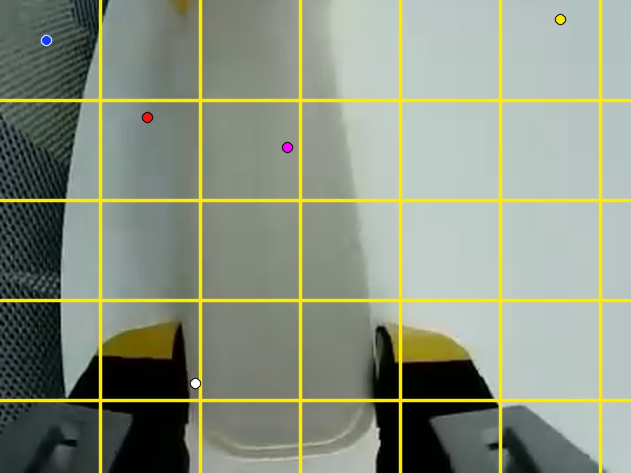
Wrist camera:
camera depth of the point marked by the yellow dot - 17.2cm
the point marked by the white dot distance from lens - 9.8cm
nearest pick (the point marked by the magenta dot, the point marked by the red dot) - The point marked by the magenta dot
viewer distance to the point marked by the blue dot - 13.1cm
